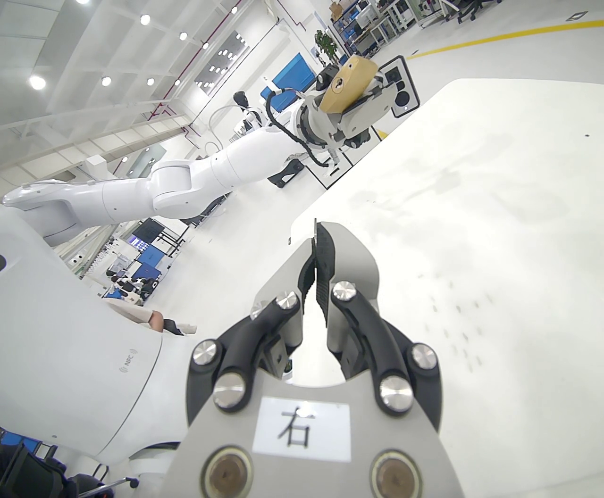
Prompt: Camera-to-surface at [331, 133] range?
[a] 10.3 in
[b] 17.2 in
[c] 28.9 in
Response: [a] 10.3 in

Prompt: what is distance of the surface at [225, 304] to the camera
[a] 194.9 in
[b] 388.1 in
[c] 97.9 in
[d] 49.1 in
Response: [c] 97.9 in

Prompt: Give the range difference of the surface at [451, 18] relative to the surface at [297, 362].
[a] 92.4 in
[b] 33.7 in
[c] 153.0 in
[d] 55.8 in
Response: [a] 92.4 in

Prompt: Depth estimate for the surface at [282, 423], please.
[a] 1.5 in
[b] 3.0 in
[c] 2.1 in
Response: [c] 2.1 in

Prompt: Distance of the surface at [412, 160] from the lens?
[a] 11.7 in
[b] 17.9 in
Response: [b] 17.9 in

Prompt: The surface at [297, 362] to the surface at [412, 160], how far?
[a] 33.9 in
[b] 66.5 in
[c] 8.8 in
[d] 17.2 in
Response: [d] 17.2 in

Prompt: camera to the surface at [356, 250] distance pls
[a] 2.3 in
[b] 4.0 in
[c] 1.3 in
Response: [b] 4.0 in

